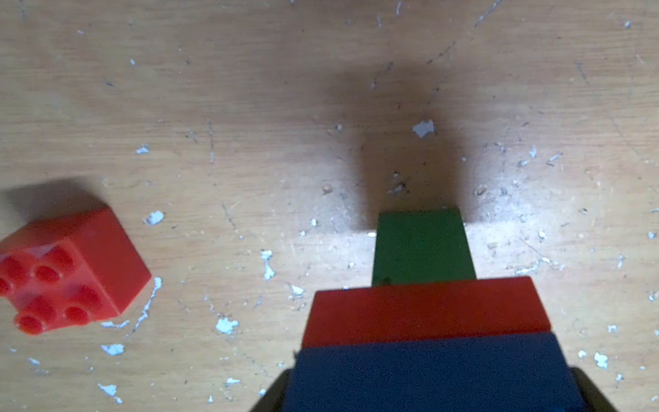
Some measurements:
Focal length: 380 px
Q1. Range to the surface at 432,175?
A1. 5.2 inches.

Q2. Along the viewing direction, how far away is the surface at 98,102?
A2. 5.5 inches.

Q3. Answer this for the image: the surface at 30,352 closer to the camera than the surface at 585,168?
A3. Nope.

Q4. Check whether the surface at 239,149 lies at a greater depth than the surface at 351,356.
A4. Yep.

